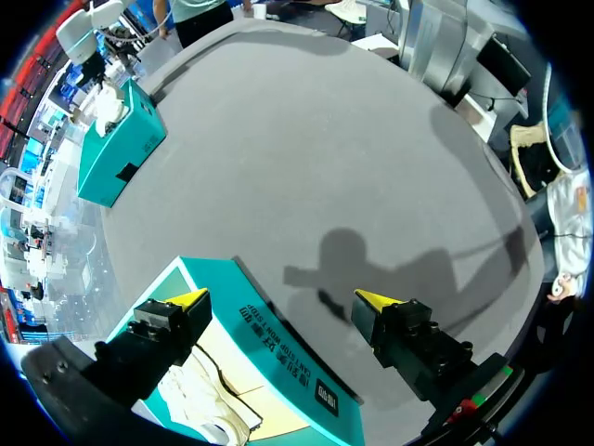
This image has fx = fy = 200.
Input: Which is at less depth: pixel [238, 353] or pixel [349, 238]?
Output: Pixel [238, 353].
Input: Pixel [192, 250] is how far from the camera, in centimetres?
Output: About 33.9cm.
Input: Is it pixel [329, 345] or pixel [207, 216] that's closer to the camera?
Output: Pixel [329, 345].
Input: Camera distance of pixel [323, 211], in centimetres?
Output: About 31.3cm.
